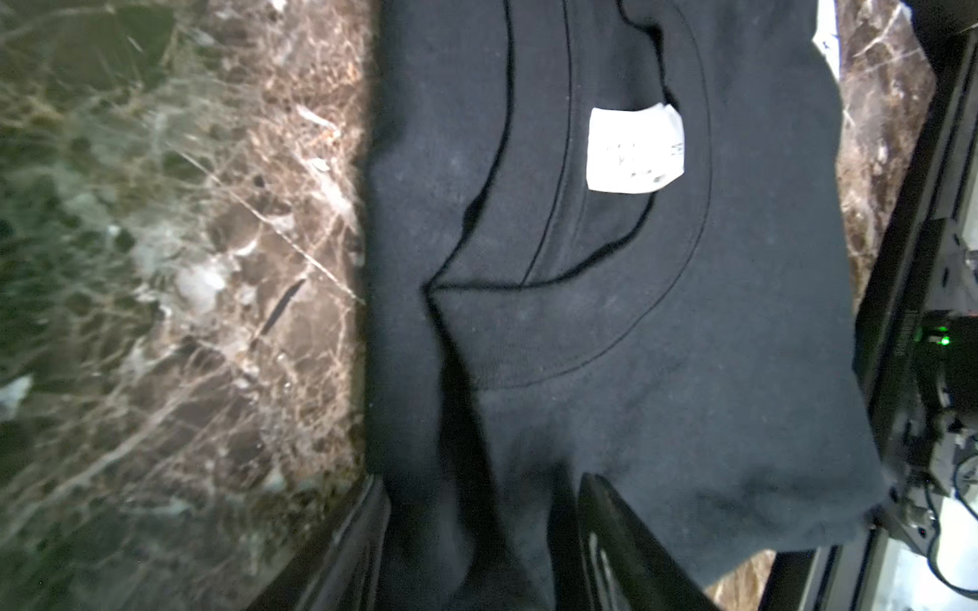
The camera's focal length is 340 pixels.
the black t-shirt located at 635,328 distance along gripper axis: 1.3 inches
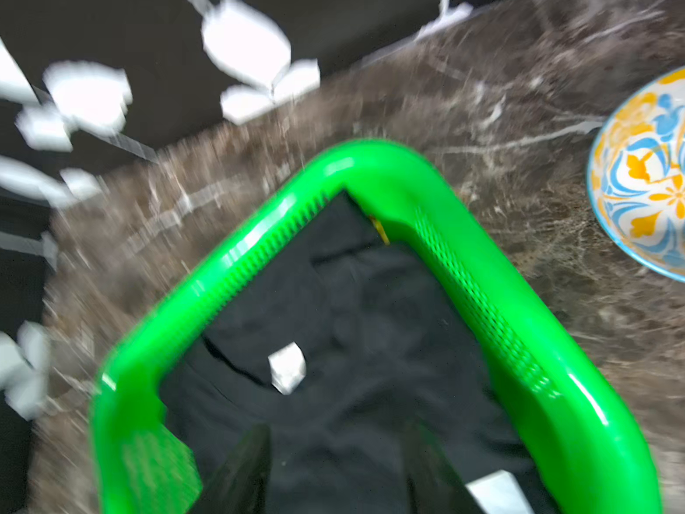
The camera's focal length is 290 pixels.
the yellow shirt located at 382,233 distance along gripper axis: 6.7 inches
